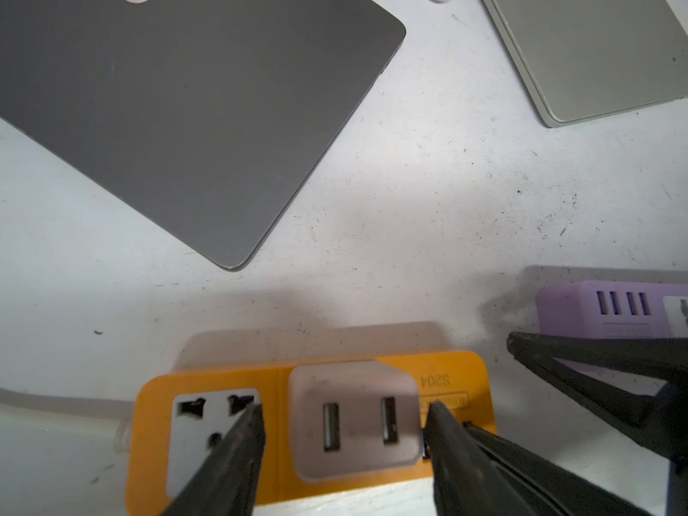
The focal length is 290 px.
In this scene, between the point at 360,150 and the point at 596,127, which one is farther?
the point at 596,127

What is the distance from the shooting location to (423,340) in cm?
17.4

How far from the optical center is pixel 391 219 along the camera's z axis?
187mm

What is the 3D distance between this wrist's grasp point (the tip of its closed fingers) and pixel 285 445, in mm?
37

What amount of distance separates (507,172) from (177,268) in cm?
22.8

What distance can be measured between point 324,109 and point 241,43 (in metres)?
0.066

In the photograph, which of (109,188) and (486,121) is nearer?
(109,188)

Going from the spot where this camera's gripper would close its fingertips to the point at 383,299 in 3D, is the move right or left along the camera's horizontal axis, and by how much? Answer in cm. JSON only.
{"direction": "right", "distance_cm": 2.4}

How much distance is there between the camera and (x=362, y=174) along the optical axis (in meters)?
0.189

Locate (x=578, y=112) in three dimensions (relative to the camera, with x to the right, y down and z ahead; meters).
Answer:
(0.187, -0.110, 0.231)

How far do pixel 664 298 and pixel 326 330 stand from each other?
209mm

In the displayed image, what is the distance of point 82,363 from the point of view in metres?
0.137

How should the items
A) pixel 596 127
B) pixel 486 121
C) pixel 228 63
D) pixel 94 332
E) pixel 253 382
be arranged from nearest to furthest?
pixel 253 382 < pixel 94 332 < pixel 228 63 < pixel 486 121 < pixel 596 127

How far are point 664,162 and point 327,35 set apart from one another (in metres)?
0.304

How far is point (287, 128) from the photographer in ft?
0.574

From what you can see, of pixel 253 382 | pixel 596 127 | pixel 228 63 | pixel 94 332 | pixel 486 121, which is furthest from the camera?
pixel 596 127

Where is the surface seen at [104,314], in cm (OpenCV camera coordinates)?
(-11.9, 2.6, 14.3)

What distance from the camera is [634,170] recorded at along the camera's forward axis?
9.61 inches

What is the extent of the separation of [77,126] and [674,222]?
0.424 metres

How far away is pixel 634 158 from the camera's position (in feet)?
0.810

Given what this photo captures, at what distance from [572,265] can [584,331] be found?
0.201 ft

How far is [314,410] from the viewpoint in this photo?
86 millimetres

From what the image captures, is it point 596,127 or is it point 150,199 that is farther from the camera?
point 596,127

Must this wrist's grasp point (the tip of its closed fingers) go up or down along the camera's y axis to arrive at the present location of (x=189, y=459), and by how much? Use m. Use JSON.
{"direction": "down", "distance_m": 0.022}

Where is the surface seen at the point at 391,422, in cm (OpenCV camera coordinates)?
(1.4, 4.6, 8.8)

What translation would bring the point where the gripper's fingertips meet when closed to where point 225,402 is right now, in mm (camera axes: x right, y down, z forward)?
(-47, 5, 20)

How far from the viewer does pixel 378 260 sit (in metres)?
0.179
